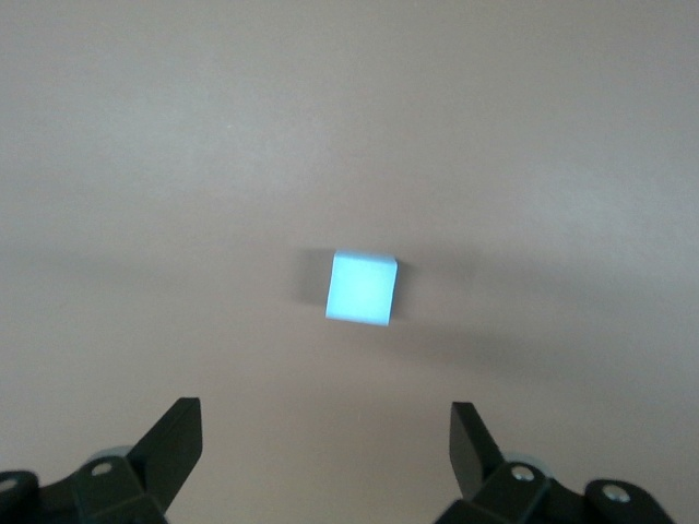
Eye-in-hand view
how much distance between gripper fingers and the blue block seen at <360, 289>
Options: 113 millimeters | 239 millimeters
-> 239 millimeters
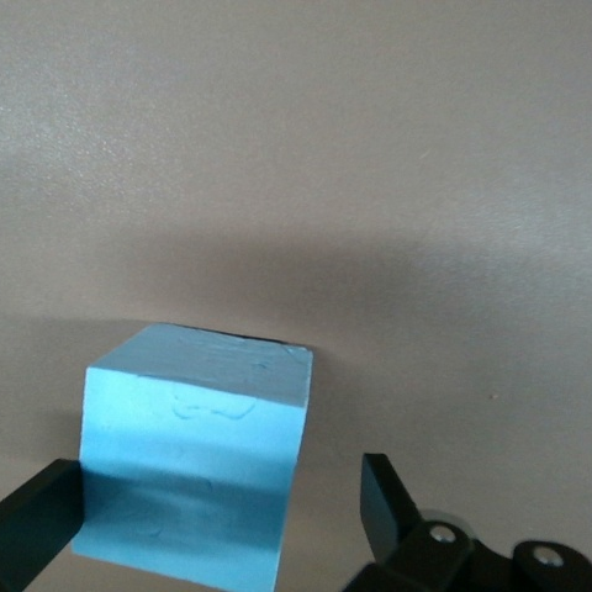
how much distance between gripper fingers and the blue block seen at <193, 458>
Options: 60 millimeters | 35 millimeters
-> 35 millimeters
